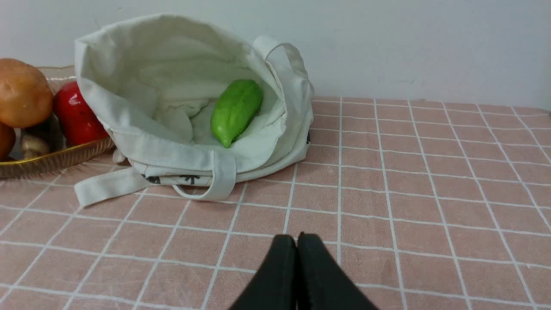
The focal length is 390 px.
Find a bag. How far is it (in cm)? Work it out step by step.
Location: (128, 125)
Edges: (94, 112), (311, 100)
Apparent size = √((311 − 94)² + (112 − 100)²) = 217 px
True size ≈ 21.3 cm
Depth = focal length × true size ÷ apparent size = 390 × 21.3 ÷ 217 = 38.3 cm
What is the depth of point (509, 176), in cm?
41.7
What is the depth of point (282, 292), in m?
0.08
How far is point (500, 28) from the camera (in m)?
0.49
